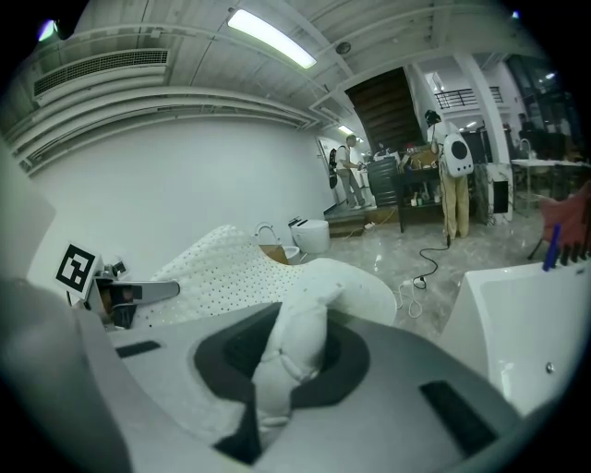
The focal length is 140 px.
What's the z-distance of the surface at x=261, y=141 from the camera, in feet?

I'd say 6.7 feet.

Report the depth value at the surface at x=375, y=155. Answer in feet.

Its depth is about 8.3 feet.

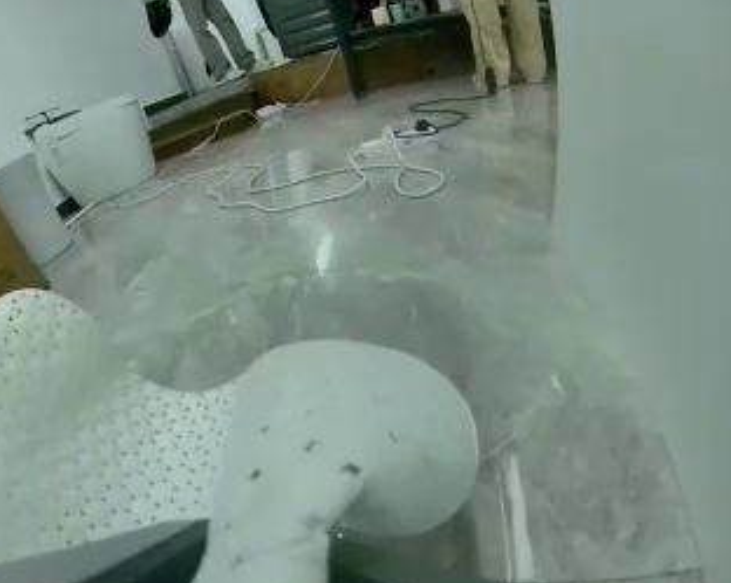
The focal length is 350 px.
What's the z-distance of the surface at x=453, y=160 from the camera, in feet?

I'd say 2.8 feet.

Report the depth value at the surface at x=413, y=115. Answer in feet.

Its depth is about 4.3 feet.

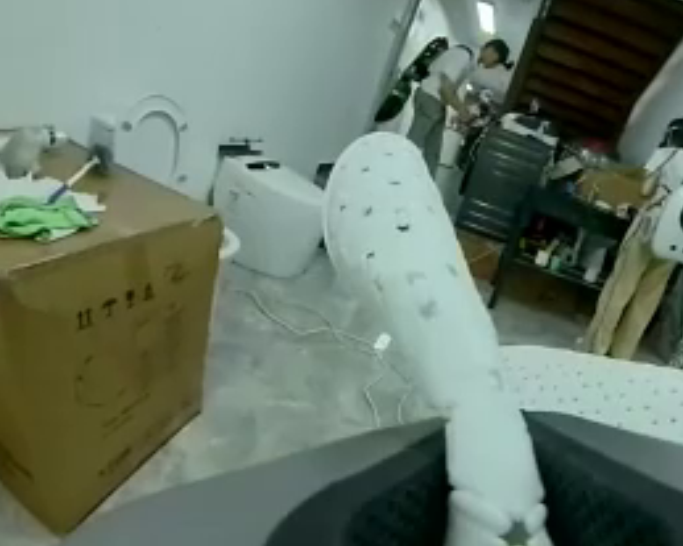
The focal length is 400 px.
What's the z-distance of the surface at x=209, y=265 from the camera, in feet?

I'd say 3.4 feet.

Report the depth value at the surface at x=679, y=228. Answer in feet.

Its depth is about 4.5 feet.

